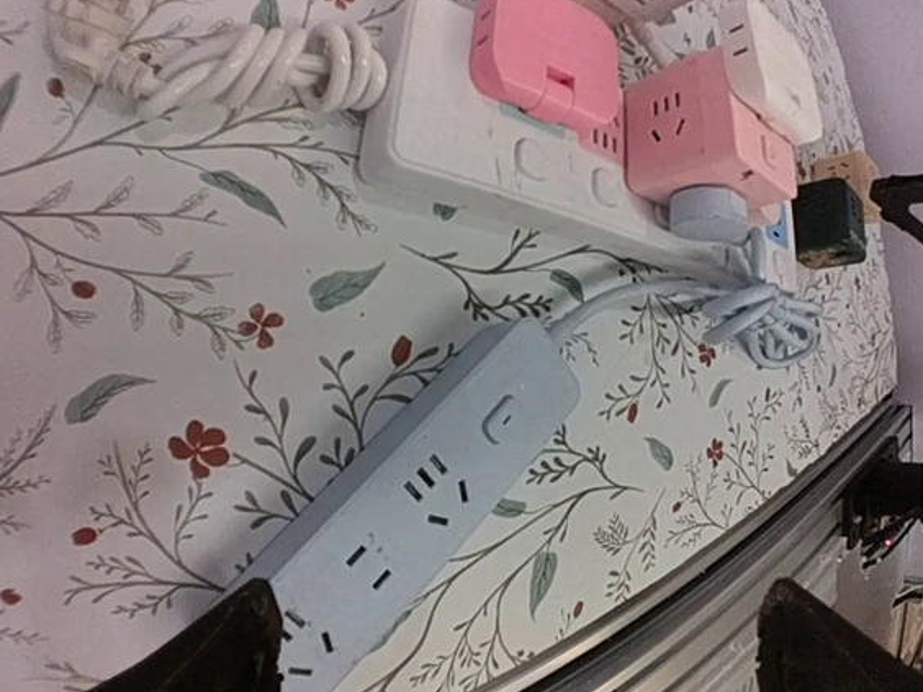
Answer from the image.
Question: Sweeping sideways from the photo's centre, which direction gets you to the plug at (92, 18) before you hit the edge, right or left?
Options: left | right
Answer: left

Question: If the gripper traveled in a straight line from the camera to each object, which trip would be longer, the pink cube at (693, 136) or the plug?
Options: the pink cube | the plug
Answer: the pink cube

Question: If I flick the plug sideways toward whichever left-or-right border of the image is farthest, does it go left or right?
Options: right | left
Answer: right

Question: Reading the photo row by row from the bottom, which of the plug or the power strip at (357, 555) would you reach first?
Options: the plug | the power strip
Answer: the power strip

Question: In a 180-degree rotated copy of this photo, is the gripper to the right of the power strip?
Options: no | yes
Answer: no

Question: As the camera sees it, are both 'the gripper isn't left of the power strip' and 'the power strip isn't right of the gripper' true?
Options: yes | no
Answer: yes

